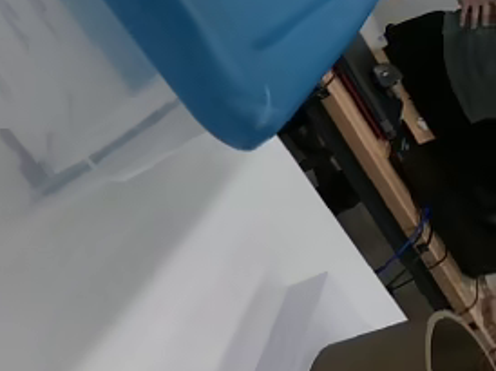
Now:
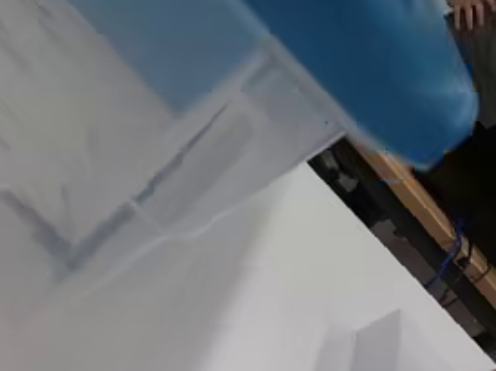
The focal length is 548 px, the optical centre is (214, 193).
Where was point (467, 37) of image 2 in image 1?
[469, 34]
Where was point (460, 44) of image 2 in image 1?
[460, 41]
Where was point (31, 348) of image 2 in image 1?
[7, 251]
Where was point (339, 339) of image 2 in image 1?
[272, 289]
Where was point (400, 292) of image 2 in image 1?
[340, 260]
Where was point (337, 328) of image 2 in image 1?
[272, 280]
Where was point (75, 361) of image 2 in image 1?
[40, 267]
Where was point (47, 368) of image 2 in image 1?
[18, 268]
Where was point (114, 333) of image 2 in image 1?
[76, 252]
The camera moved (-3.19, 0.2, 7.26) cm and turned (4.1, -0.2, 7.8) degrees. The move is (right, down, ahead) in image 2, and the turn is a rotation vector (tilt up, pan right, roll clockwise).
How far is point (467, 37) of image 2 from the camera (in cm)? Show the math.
Same point in image 1: (469, 34)
Lens distortion: small
Without the rotation = (469, 34) rotated by (-4.1, 0.2, -7.8) degrees = (445, 43)
Shift in x = 445 − 467 = -22 px
Pixels from centre = 445 − 214 = 231 px
Depth = (focal length × move right − pixels from centre × move ahead) ÷ shift = (548 × (-3.19) − 231 × 7.26) ÷ (-22) = (-1748.12 − 1677.06) ÷ (-22) = -3425.18 ÷ (-22) = 155.7 cm
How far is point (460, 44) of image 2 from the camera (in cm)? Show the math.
Same point in image 1: (460, 41)
Lens distortion: small
Without the rotation = (460, 41) rotated by (-4.1, 0.2, -7.8) degrees = (438, 51)
Shift in x = 438 − 460 = -22 px
Pixels from centre = 438 − 214 = 224 px
Depth = (focal length × move right − pixels from centre × move ahead) ÷ shift = (548 × (-3.19) − 224 × 7.26) ÷ (-22) = (-1748.12 − 1626.24) ÷ (-22) = -3374.36 ÷ (-22) = 153.4 cm
